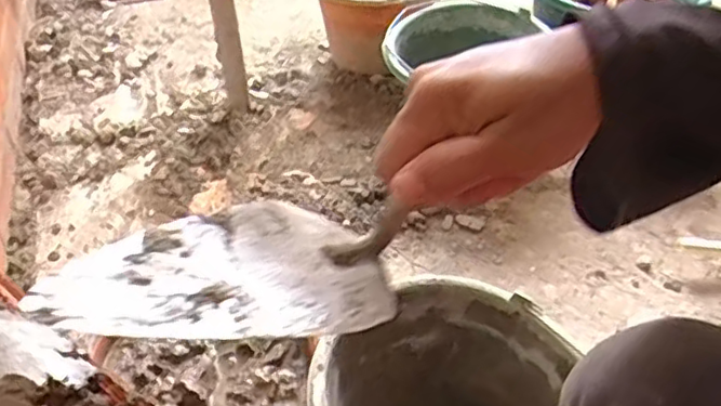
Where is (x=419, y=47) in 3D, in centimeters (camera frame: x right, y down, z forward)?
(10.0, -26.8, 115.5)

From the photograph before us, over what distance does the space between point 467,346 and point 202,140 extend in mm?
593

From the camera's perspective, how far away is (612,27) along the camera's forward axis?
30.8 centimetres

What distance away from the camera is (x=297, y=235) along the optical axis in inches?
12.44

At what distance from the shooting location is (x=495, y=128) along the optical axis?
0.968ft

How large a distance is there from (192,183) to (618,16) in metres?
0.86

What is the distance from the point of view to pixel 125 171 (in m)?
1.09

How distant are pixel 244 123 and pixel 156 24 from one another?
431 mm

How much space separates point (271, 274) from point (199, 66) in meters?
1.13

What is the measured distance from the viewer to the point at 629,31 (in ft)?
1.00

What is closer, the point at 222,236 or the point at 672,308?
the point at 222,236

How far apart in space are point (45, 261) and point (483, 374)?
2.059 ft

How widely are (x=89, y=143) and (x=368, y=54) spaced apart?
0.54 meters

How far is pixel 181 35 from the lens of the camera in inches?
56.46

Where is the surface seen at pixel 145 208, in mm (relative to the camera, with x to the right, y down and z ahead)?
(-338, 9, 1033)

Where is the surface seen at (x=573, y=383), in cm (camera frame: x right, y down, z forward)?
(11.4, 9.7, 38.7)

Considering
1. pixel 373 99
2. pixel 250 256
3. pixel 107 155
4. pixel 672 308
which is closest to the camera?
pixel 250 256

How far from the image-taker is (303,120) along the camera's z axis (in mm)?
1216

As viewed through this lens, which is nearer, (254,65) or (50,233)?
(50,233)

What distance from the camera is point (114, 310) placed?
9.15 inches

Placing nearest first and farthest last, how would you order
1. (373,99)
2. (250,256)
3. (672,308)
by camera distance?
1. (250,256)
2. (672,308)
3. (373,99)

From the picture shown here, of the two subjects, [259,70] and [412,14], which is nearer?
[412,14]

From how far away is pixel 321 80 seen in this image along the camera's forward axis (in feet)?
4.26
